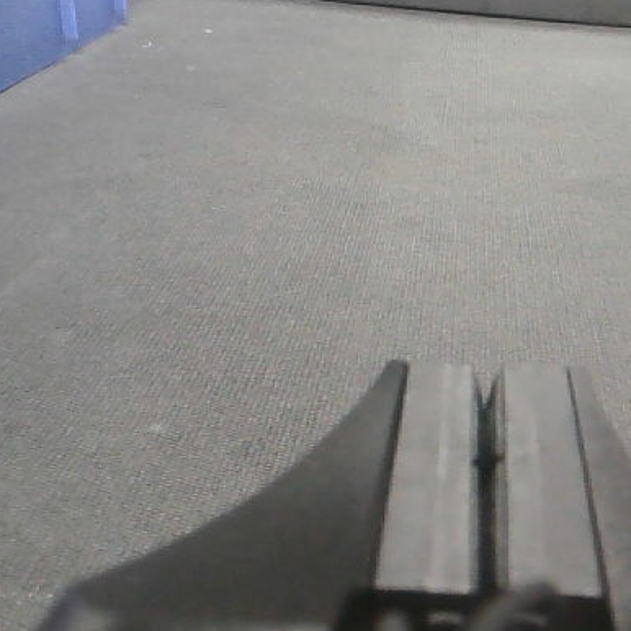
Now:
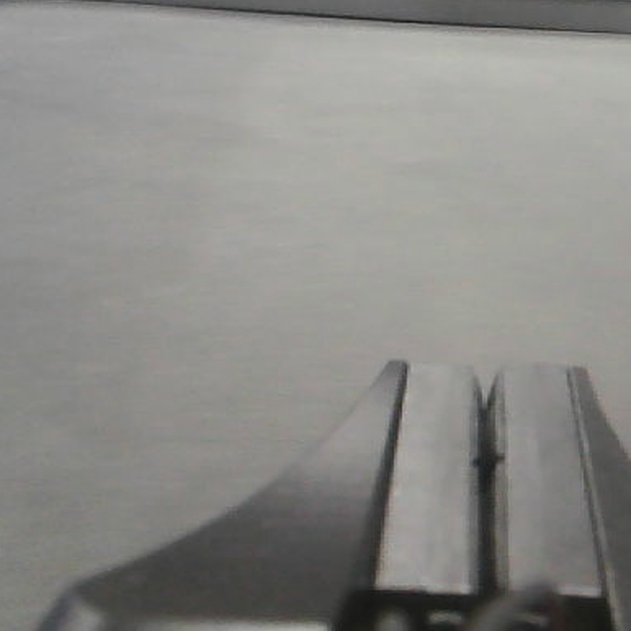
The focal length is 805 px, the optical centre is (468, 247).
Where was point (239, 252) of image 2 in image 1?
[412, 270]
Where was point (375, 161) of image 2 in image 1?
[538, 173]
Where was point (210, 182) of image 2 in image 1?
[373, 190]
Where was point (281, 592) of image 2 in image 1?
on the gripper
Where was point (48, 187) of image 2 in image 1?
[215, 188]
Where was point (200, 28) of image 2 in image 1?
[344, 23]
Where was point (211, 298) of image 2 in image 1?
[391, 322]
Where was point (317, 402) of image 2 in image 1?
hidden
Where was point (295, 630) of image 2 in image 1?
on the gripper
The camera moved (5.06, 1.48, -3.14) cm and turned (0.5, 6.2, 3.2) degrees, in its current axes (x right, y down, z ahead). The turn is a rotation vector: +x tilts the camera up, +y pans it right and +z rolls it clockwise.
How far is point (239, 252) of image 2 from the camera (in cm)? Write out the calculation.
Same point in image 1: (412, 270)
Lens distortion: small
With the camera's turn undone = (412, 270) rotated by (-0.5, -6.2, -3.2) degrees = (325, 283)
Shift in x = 325 - 239 = 86 px
Pixels from centre = 325 - 468 = -143 px
Depth = (focal length * move right - pixels from centre * move ahead) / shift = (805 * 5.06 - (-143) * (-3.14)) / 86 = (4073.3 - 449.02) / 86 = 3624.28 / 86 = 42.1 cm
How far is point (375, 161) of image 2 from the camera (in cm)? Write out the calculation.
Same point in image 1: (538, 173)
Lens distortion: small
With the camera's turn undone = (538, 173) rotated by (-0.5, -6.2, -3.2) degrees = (447, 179)
Shift in x = 447 - 375 = 72 px
Pixels from centre = 447 - 468 = -21 px
Depth = (focal length * move right - pixels from centre * move ahead) / shift = (805 * 5.06 - (-21) * (-3.14)) / 72 = (4073.3 - 65.94) / 72 = 4007.36 / 72 = 55.7 cm
